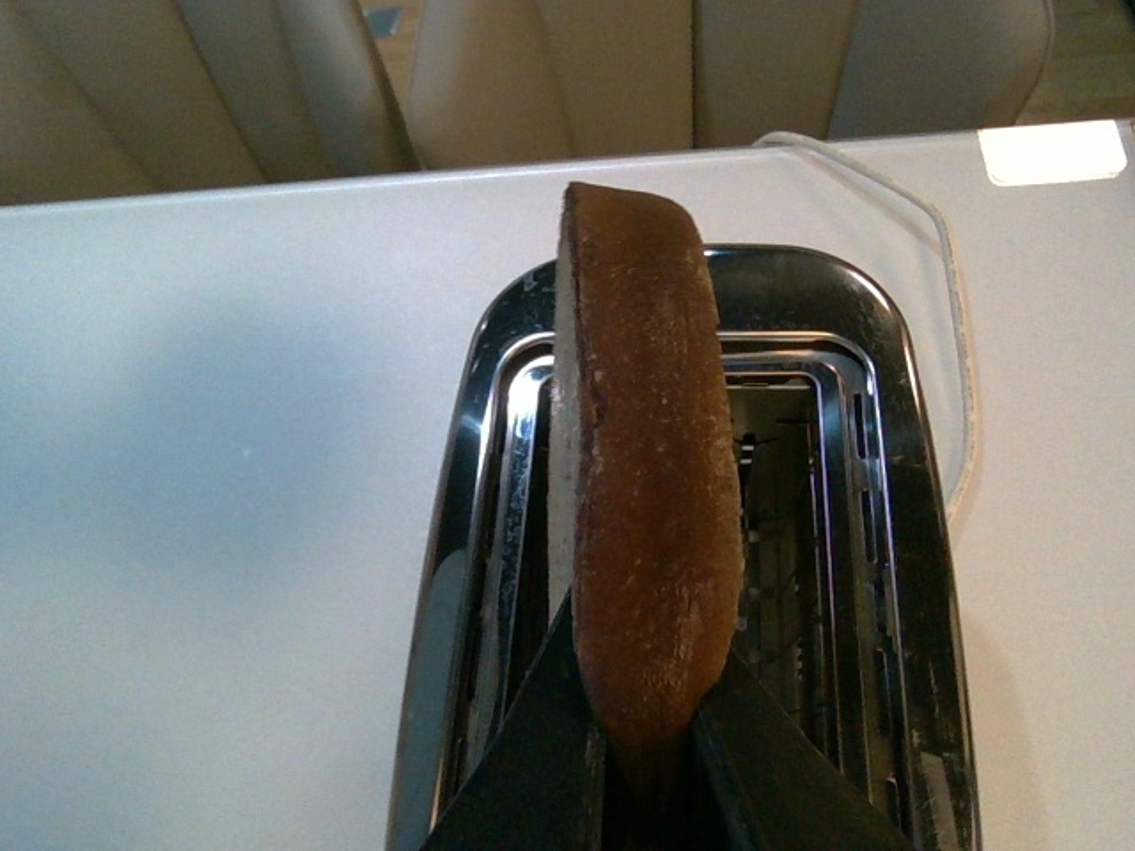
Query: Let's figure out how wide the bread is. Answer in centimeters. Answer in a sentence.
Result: Width-wise, the bread comes in at 1.8 centimetres.
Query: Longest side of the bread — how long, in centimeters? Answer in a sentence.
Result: A ruler laid along the bread would read about 7.4 centimetres.
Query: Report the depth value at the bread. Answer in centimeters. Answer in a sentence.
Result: The camera sees the bread at a depth of 7.2 centimetres.
